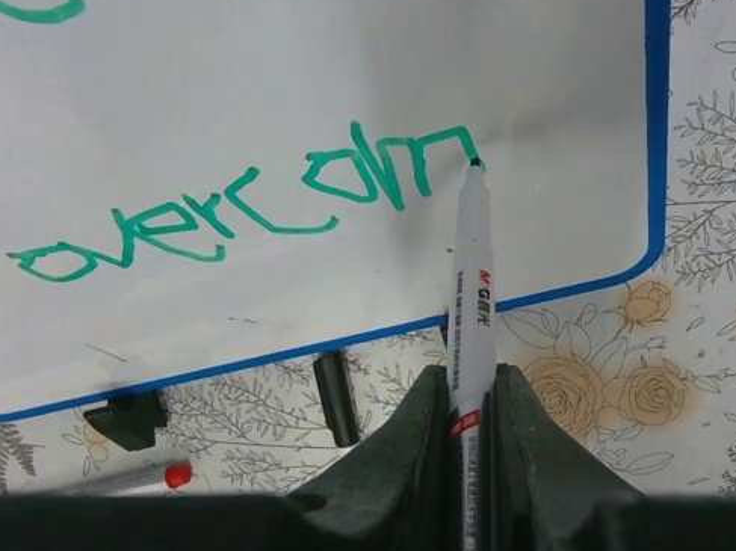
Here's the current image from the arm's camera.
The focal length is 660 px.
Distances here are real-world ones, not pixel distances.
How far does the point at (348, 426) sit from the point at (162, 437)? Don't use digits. four inches
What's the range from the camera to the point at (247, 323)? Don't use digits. ten inches
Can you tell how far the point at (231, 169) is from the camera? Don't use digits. seven inches
